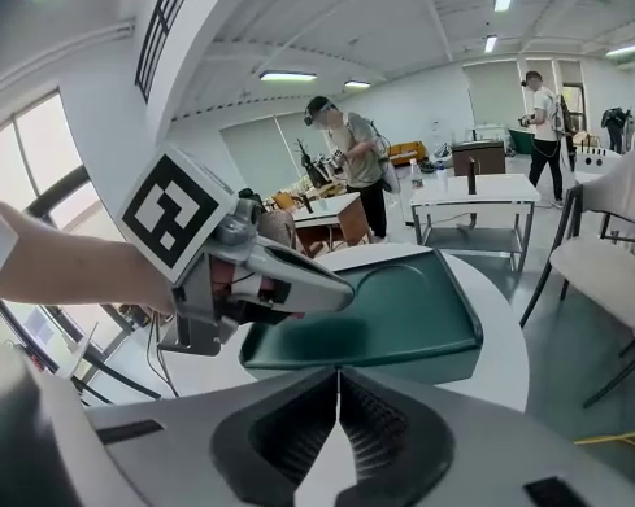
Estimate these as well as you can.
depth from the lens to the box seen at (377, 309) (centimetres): 19.3
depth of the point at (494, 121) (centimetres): 335.3
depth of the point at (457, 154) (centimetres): 236.5
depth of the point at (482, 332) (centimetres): 11.5
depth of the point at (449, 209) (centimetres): 94.7
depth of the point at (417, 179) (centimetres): 99.6
